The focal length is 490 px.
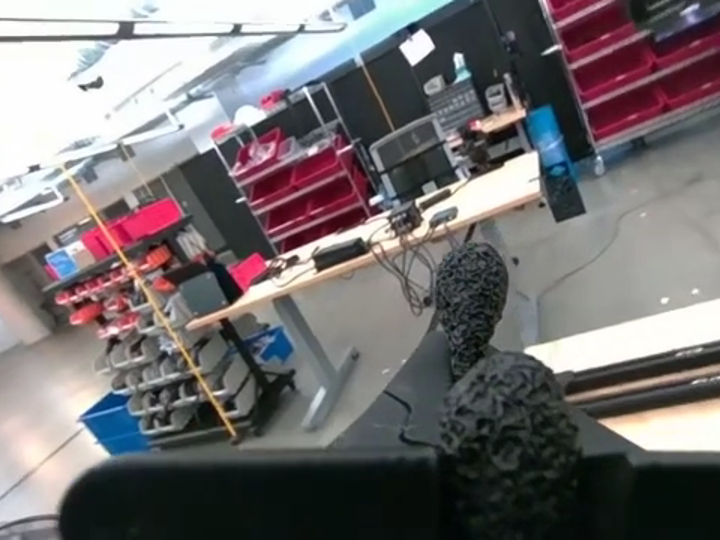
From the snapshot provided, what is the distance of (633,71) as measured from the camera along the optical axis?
3750 mm

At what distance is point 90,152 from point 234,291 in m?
3.89

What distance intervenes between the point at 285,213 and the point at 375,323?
2.31m

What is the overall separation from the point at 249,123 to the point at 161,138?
3.499ft

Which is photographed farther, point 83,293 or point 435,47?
point 435,47

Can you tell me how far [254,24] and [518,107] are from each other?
244.3 centimetres

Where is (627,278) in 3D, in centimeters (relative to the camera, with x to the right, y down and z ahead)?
(139.1, 4.2, 238.4)

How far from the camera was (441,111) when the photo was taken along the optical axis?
185.63 inches

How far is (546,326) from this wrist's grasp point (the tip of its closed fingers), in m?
2.46

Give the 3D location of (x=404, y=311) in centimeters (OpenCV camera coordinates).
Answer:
(32.1, 29.2, 342.8)

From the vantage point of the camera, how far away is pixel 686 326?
597 millimetres

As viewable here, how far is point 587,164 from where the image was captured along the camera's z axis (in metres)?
4.21

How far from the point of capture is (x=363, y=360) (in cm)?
304.9

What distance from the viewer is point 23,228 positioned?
5877mm

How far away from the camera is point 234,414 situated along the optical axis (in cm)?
277.2

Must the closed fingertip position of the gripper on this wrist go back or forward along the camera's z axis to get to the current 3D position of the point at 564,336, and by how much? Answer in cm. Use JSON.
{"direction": "forward", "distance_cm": 210.9}

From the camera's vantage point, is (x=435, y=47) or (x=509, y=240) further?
(x=435, y=47)

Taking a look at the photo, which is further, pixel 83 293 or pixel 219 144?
pixel 219 144

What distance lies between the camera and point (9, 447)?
443.0 cm

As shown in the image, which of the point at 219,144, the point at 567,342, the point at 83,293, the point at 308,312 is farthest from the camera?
the point at 219,144

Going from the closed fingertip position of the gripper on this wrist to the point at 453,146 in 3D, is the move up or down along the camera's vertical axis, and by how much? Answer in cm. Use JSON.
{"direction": "up", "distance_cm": 78.0}

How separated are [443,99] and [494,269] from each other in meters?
4.93

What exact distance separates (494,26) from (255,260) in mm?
3057

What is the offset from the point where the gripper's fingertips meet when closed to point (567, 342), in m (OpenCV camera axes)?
(0.290, 0.089, 0.591)

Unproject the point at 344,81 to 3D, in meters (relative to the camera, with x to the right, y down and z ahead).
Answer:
(-0.146, -1.903, 4.959)

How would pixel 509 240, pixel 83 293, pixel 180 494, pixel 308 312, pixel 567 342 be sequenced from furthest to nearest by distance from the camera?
pixel 308 312 → pixel 509 240 → pixel 83 293 → pixel 567 342 → pixel 180 494

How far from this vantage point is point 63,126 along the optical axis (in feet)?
16.19
